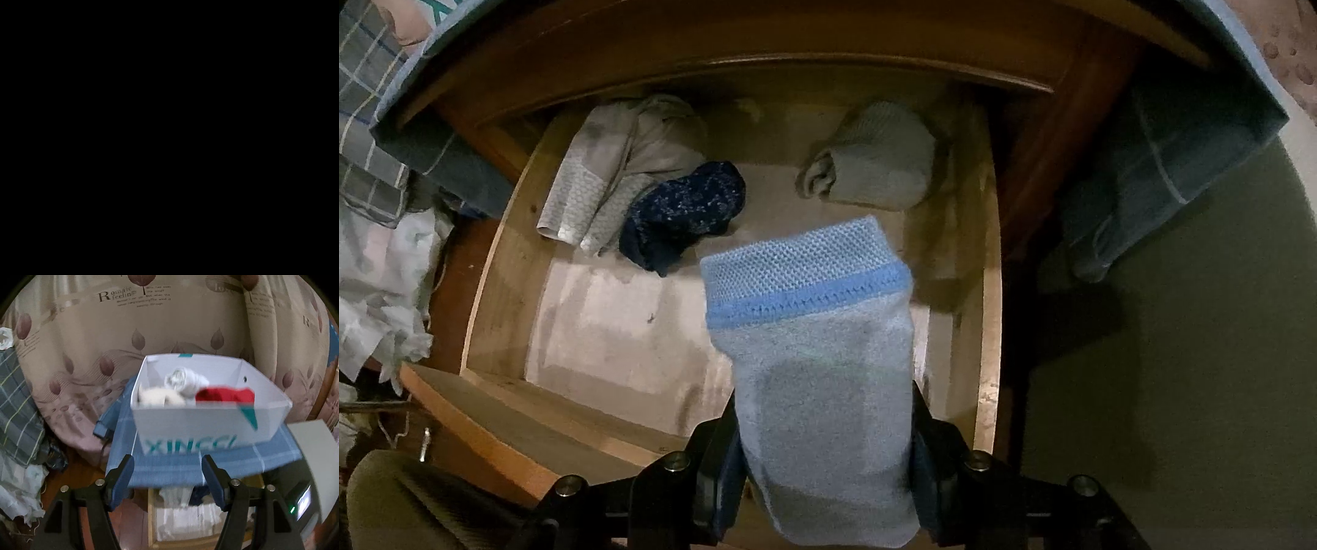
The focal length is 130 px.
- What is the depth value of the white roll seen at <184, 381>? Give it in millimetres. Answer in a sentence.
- It's roughly 205 mm from the lens.
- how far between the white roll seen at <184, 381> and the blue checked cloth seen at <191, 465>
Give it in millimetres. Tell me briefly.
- Roughly 144 mm.
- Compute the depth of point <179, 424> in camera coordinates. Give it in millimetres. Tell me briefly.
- Close to 184 mm.
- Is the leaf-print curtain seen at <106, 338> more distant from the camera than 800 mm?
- No
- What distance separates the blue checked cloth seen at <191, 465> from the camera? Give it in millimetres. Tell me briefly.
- Somewhere near 214 mm.
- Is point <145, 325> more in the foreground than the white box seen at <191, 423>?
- No
